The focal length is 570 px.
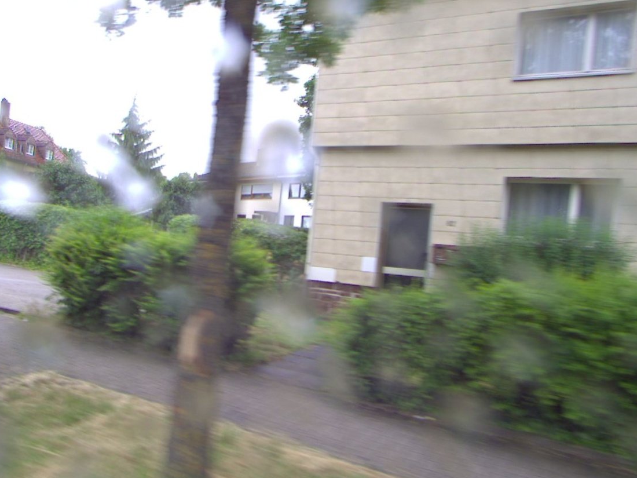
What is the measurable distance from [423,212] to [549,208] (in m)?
2.05

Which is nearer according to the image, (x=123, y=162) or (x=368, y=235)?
(x=368, y=235)

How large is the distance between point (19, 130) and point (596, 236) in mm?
64121

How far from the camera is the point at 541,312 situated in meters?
5.15

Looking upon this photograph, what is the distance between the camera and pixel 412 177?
35.5 feet

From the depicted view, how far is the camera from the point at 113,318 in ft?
23.0

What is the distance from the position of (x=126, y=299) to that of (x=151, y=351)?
3.59 feet

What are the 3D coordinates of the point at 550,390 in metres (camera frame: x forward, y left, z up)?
(5.13, -1.94, -1.24)

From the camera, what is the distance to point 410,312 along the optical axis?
18.3 ft

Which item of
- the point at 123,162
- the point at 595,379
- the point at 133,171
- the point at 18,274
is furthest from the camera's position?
the point at 123,162

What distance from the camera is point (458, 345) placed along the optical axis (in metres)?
5.29

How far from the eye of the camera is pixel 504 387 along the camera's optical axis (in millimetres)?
5254

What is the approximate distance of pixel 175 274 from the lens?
6859mm

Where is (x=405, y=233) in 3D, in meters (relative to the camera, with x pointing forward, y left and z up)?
(11.07, -1.59, 0.08)

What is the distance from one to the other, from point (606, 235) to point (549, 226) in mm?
669

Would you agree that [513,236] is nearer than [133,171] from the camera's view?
Yes

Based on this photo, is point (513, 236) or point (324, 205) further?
point (324, 205)

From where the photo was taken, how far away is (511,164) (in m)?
10.3

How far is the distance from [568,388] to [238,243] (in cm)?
337

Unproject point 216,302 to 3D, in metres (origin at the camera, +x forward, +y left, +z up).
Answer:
(2.77, 0.51, -0.30)

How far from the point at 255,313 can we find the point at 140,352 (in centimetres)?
141

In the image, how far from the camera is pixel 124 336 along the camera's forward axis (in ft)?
22.5

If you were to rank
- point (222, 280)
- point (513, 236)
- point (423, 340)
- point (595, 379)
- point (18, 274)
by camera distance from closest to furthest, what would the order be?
point (222, 280)
point (595, 379)
point (423, 340)
point (513, 236)
point (18, 274)
